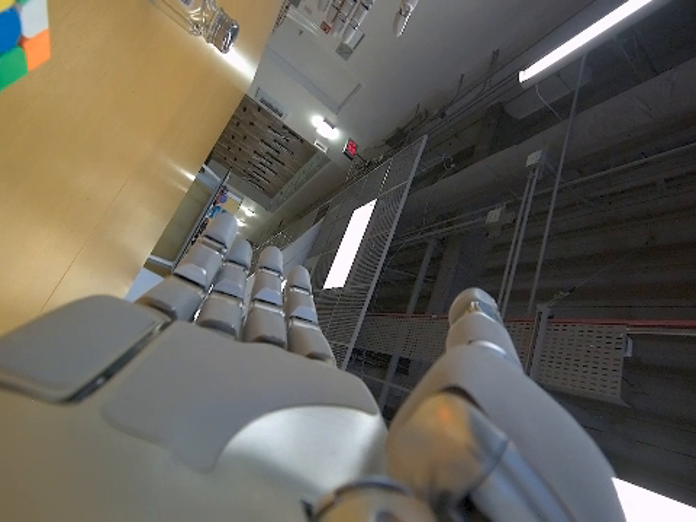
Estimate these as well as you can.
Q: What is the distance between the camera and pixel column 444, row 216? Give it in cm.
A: Around 417.6 centimetres.
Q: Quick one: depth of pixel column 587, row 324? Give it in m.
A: 1.662 metres or so.
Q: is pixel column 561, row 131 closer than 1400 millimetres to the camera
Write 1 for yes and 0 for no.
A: 0
